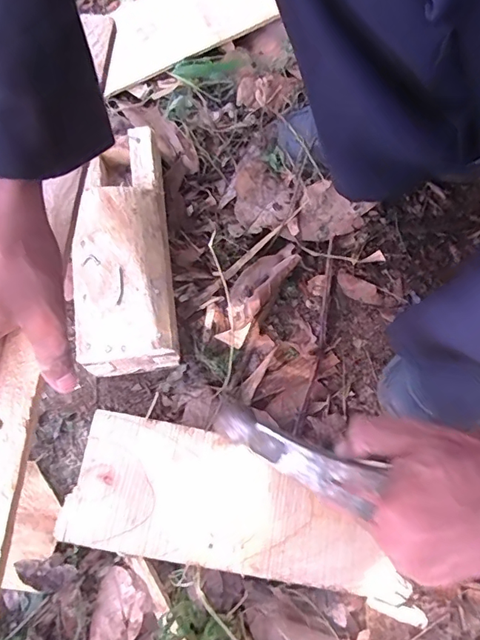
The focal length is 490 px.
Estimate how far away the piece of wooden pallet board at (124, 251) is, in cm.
51.6
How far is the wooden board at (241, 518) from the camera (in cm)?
45.6
